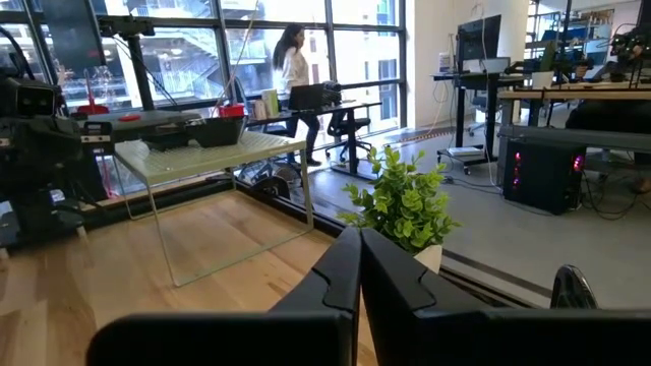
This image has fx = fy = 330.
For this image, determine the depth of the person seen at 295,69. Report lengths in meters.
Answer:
3.35
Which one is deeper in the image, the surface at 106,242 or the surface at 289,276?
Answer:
surface at 106,242
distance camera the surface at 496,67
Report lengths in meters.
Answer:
3.20
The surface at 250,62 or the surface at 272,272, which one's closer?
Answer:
surface at 272,272
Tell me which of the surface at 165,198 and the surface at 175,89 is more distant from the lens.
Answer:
surface at 175,89
